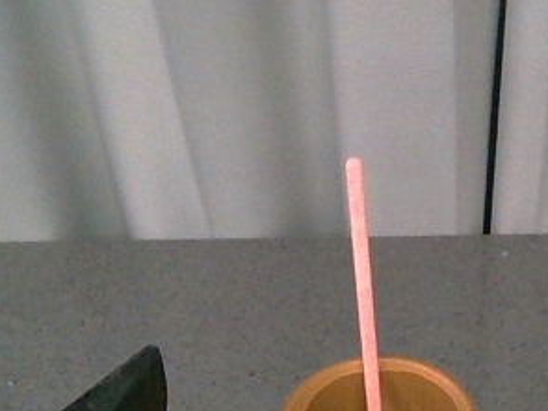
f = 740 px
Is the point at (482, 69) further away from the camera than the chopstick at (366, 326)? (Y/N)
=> Y.
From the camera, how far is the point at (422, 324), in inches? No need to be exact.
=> 21in.
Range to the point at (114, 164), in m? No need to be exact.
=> 0.67m.
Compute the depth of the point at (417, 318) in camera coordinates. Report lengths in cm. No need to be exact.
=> 54cm.
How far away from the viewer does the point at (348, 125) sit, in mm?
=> 603mm.
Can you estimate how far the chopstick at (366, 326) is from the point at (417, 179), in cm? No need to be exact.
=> 32cm.
